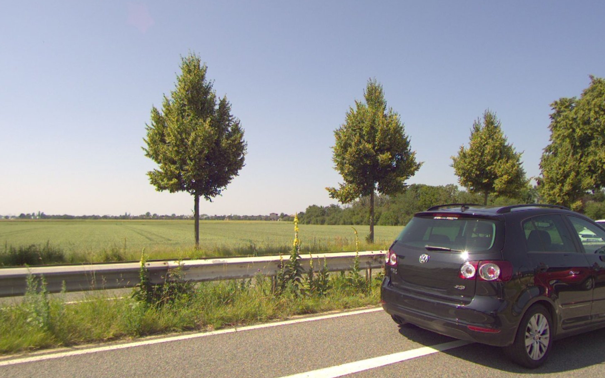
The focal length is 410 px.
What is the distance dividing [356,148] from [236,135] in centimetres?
910

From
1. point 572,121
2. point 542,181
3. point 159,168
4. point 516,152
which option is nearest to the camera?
point 159,168

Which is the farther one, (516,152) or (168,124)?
(516,152)

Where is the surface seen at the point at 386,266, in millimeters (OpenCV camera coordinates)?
(907, 807, 4501)

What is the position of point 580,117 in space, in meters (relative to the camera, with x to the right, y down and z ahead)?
(30.27, -7.43, 47.49)

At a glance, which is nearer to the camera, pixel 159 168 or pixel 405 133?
pixel 159 168

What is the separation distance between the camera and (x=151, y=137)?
20.2 meters

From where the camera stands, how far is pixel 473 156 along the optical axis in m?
33.6

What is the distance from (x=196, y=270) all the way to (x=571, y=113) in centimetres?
5341

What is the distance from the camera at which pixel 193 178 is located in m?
21.1

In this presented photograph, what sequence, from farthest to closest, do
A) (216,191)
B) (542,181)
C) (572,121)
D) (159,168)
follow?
(572,121), (542,181), (216,191), (159,168)

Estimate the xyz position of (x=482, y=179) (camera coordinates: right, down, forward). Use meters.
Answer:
(14.49, -0.70, 34.41)

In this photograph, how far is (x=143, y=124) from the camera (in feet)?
68.6

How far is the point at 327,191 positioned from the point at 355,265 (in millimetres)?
20196

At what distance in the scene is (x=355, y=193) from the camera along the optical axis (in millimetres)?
28961

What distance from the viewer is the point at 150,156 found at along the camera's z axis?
67.7 ft

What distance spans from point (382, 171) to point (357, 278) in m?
21.5

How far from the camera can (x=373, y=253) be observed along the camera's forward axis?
4855 mm

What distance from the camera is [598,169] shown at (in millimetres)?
45280

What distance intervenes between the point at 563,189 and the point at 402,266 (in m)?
45.0

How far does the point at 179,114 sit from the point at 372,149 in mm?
12712

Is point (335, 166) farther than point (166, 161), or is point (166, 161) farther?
point (335, 166)

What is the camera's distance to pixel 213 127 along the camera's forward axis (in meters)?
20.9
